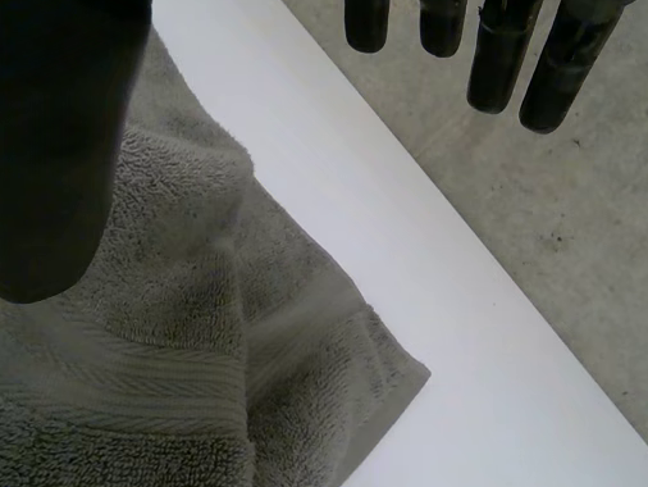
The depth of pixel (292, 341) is 28.6 centimeters.
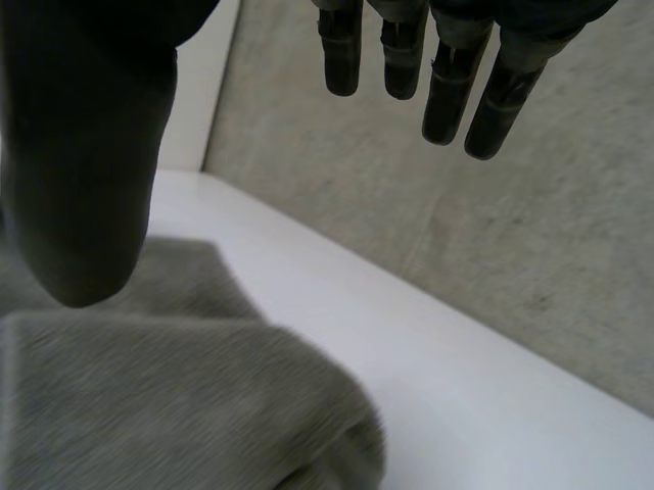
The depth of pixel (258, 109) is 87.9 centimeters.
